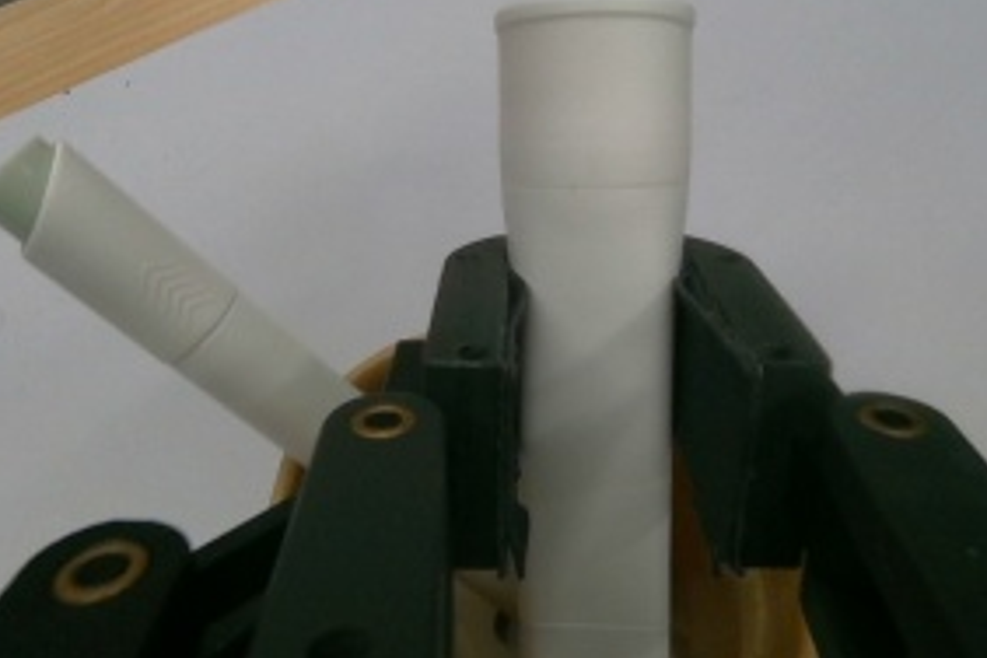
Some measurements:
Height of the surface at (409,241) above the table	0.0 centimetres
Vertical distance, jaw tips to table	8.7 centimetres
